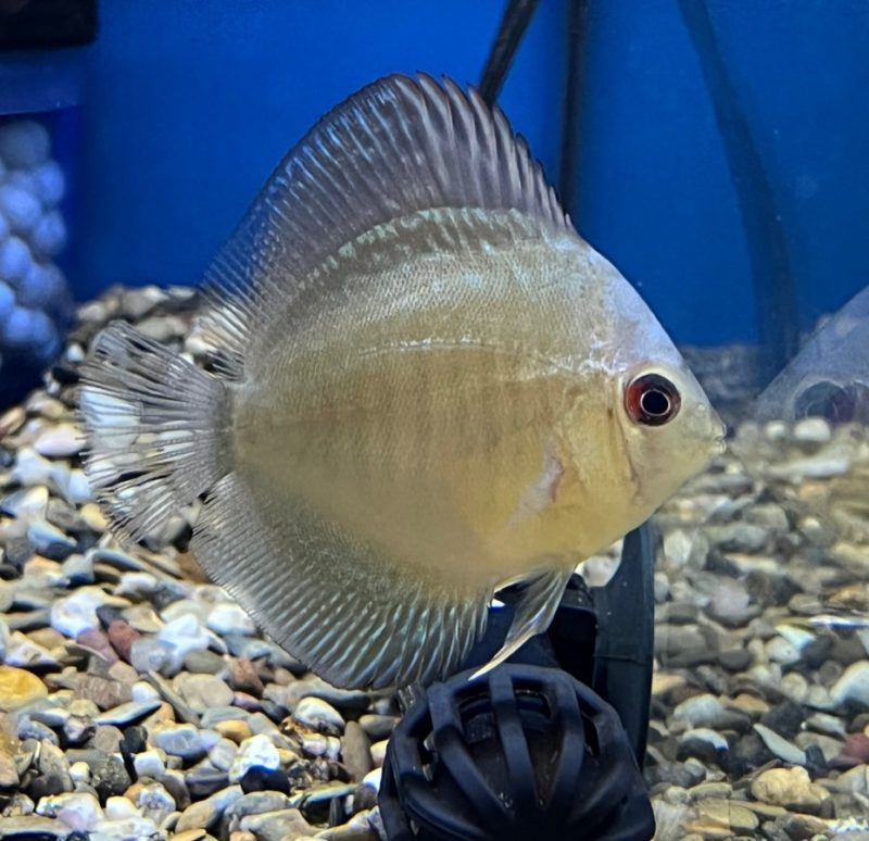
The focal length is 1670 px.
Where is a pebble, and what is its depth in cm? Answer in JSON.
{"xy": [789, 789], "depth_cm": 32.9}
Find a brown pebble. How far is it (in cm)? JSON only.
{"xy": [103, 691], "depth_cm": 39.4}
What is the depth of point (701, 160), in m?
0.548
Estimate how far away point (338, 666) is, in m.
0.216
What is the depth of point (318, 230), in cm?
22.1
